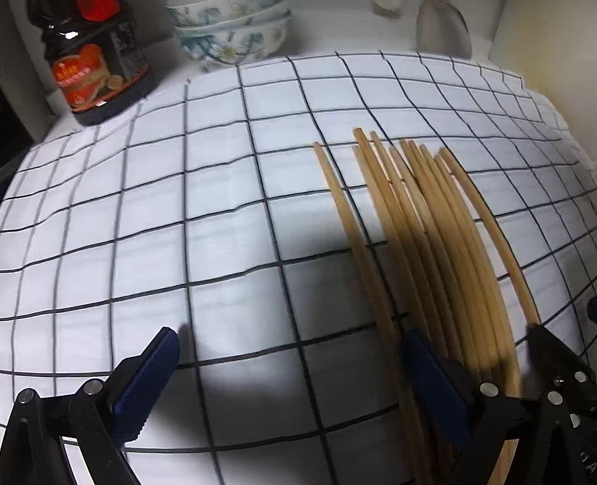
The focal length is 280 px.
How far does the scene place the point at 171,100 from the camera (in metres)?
0.191

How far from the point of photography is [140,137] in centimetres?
17.5

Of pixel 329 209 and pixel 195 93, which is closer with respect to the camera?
pixel 329 209

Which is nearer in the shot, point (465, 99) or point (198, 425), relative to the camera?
point (198, 425)

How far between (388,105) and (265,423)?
23.4cm

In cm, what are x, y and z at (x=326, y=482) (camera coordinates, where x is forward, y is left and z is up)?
(8.0, -1.2, -9.7)

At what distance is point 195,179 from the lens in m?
0.159

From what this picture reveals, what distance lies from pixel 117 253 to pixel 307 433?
136mm

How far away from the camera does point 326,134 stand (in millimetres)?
180

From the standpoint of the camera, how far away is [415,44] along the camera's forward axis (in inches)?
12.04

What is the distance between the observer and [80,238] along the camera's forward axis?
0.137 m

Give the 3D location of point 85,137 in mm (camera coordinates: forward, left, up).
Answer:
(190, 202, 103)

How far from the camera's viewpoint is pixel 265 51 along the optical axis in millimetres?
209

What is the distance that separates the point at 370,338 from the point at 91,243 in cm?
16.8

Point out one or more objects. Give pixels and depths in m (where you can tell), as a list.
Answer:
- white checked cloth (155, 222): 0.144 m
- dark sauce bottle (88, 43)

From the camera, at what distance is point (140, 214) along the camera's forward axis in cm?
14.6

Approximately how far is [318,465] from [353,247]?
0.103 m

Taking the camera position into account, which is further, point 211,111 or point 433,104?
point 433,104
